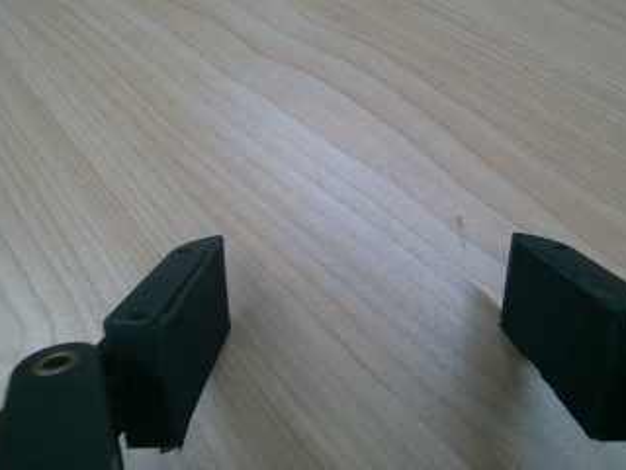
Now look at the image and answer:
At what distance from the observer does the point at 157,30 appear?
0.543 ft

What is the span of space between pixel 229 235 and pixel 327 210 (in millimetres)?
28

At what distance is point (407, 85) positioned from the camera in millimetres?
146

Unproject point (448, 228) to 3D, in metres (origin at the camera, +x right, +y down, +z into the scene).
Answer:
(0.038, -0.002, 0.117)

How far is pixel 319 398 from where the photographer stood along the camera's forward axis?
0.096 meters

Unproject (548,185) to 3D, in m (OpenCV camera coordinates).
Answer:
(0.070, -0.015, 0.123)

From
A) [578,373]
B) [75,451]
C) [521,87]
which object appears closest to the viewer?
[75,451]

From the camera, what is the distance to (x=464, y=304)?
0.348 feet

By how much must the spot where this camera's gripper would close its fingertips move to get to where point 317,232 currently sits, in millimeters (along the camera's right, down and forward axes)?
(-12, -7, 6)

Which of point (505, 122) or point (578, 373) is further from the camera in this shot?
point (505, 122)

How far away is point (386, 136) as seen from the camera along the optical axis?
0.135 m

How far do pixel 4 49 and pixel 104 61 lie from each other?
0.040m

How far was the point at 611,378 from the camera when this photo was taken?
6.1cm

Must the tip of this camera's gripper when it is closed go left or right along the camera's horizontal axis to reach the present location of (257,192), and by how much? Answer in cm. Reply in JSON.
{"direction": "left", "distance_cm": 3.0}

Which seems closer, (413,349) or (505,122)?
(413,349)

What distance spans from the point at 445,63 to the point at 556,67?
40 millimetres

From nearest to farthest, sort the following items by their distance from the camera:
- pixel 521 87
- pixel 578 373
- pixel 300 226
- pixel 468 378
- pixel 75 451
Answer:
pixel 75 451, pixel 578 373, pixel 468 378, pixel 300 226, pixel 521 87

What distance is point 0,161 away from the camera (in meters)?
0.135

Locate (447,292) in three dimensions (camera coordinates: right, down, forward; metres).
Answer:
(0.034, 0.015, 0.108)

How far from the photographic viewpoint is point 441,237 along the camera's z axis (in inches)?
4.55

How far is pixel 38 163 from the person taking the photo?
0.439ft

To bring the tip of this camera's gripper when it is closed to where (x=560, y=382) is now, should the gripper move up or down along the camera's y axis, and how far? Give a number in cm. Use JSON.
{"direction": "down", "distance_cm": 1.9}

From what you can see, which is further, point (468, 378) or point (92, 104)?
point (92, 104)

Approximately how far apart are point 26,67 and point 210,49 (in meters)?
0.066

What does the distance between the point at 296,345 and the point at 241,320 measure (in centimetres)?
1.5

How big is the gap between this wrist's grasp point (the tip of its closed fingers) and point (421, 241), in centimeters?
1.7

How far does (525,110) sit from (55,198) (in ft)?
0.490
